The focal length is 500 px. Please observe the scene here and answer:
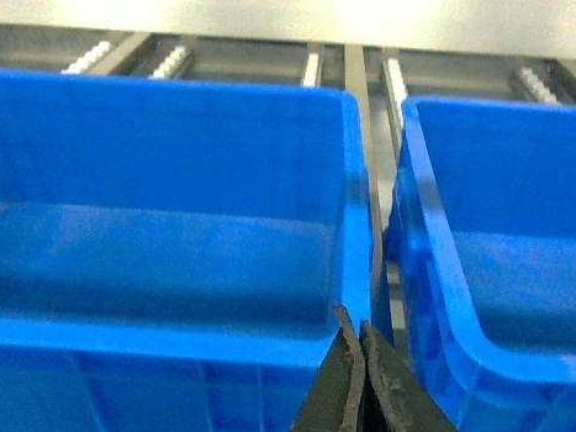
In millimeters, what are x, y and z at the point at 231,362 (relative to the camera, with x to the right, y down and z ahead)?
(-25, 65, 219)

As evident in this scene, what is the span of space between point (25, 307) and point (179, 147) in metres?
0.213

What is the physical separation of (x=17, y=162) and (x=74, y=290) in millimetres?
171

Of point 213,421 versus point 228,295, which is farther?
point 228,295

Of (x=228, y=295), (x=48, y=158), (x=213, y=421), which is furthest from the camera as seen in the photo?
(x=48, y=158)

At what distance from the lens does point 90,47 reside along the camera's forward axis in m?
1.109

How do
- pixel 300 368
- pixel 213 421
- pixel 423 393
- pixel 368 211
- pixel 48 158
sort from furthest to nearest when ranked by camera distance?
pixel 48 158 → pixel 368 211 → pixel 213 421 → pixel 300 368 → pixel 423 393

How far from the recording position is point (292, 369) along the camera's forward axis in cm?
22.1

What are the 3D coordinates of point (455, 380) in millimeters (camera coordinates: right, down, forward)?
(90, 89, 258)

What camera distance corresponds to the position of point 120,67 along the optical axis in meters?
0.938

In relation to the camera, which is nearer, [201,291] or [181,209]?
[201,291]

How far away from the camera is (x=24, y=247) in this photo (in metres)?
0.530

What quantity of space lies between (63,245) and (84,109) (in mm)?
145

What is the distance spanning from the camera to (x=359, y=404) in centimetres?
7.8

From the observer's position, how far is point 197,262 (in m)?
0.516

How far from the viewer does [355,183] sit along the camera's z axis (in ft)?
1.144

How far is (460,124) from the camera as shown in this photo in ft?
1.556

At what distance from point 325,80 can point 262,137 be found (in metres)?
0.532

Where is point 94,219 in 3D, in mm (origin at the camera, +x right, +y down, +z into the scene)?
(-218, 4, 565)

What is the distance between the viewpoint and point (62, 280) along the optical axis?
0.496 metres

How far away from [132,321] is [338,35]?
2.664 ft

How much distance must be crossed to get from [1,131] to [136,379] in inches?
15.71
